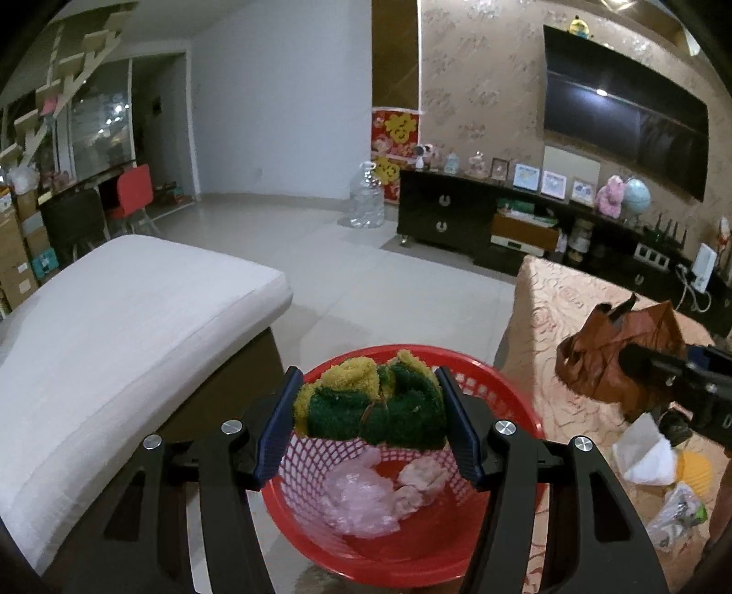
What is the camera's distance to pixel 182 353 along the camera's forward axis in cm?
30.7

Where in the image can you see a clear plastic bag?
(677, 512)

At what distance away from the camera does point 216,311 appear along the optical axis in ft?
1.20

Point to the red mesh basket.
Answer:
(513, 402)

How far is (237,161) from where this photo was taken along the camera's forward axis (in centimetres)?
237.7

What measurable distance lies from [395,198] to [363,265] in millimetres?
752

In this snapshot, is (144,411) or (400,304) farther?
(400,304)

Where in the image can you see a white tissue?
(645, 453)

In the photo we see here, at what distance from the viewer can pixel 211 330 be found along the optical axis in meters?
0.35

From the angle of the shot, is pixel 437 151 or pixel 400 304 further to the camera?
pixel 437 151

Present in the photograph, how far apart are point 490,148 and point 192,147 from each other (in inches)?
126.12

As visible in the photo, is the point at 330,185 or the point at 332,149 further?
the point at 330,185

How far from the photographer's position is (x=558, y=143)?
1.16 metres

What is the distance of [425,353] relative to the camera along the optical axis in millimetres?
259

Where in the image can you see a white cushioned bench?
(114, 320)

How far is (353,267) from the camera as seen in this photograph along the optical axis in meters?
1.38

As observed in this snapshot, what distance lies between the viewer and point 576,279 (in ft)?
1.66

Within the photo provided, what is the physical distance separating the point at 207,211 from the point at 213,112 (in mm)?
1135

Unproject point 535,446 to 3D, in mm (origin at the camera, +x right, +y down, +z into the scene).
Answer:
(48, 41, 63)

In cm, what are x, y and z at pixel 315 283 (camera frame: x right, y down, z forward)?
(-22.8, -9.1, 125.2)

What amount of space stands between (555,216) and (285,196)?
2.10 metres
